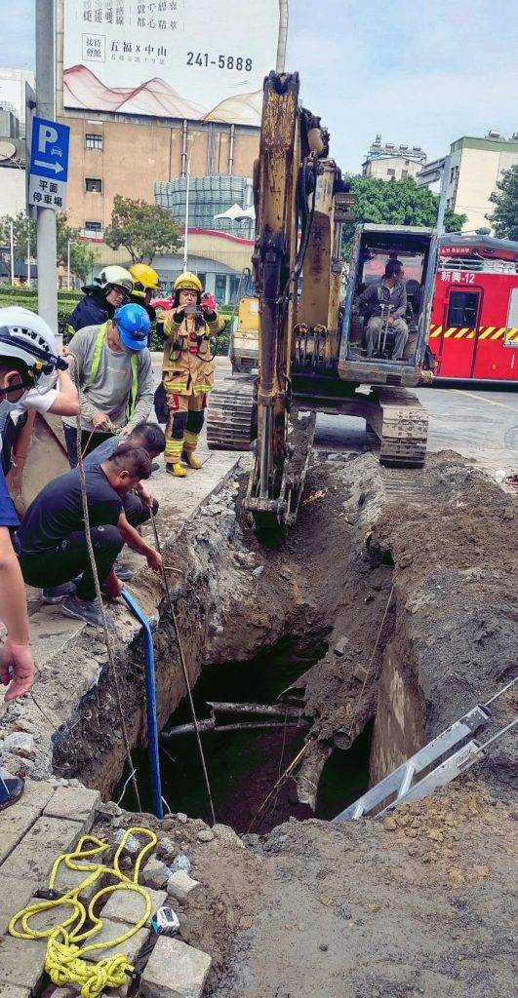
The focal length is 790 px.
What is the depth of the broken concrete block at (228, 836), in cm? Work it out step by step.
Endpoints: (213, 825), (243, 848)
Real size ~ 16.2 cm
Size in pixels = sqrt((243 - 213)**2 + (848 - 825)**2) = 38 px
Distance from the camera = focal length * real size / size in pixels = 790 * 16.2 / 38 = 336.8 cm
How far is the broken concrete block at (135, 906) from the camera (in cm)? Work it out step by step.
Endpoints: (102, 909), (163, 904)
Real size ~ 20.6 cm
Size in pixels = sqrt((163 - 102)**2 + (909 - 904)**2) = 61 px
Distance from the camera = focal length * real size / size in pixels = 790 * 20.6 / 61 = 266.8 cm
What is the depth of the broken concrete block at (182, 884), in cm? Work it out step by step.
Endpoints: (189, 875), (171, 897)
Real size ~ 10.2 cm
Size in pixels = sqrt((189 - 171)**2 + (897 - 875)**2) = 28 px
Distance from the camera = focal length * real size / size in pixels = 790 * 10.2 / 28 = 287.8 cm
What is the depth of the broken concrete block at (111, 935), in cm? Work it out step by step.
Endpoints: (88, 940), (147, 940)
Real size ~ 18.3 cm
Size in pixels = 147 - 88 = 59 px
Distance from the camera = focal length * real size / size in pixels = 790 * 18.3 / 59 = 245.0 cm
